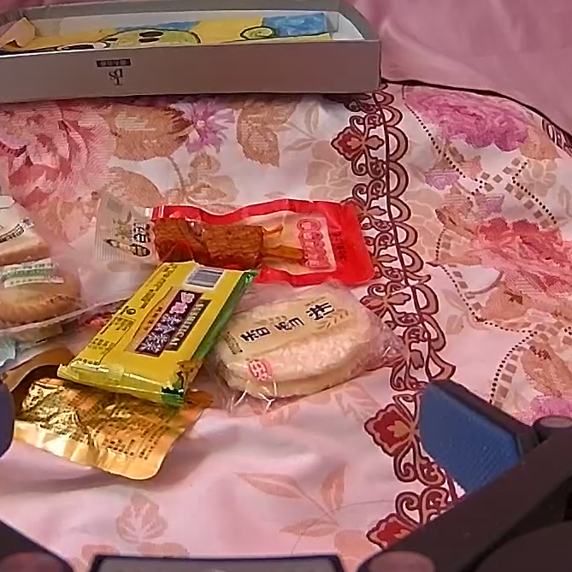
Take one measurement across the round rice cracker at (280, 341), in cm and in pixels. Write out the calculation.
Real size ~ 7.5 cm
Endpoints: (217, 343), (389, 340)
Size in pixels = sqrt((389 - 217)**2 + (343 - 340)**2) = 172 px
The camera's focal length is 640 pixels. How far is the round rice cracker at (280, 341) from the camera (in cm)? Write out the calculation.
Depth = focal length * real size / size in pixels = 640 * 7.5 / 172 = 27.9 cm
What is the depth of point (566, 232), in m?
0.372
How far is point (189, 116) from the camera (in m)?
0.424
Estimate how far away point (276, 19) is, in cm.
60.5
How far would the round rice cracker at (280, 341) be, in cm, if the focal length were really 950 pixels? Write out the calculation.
Depth = focal length * real size / size in pixels = 950 * 7.5 / 172 = 41.4 cm
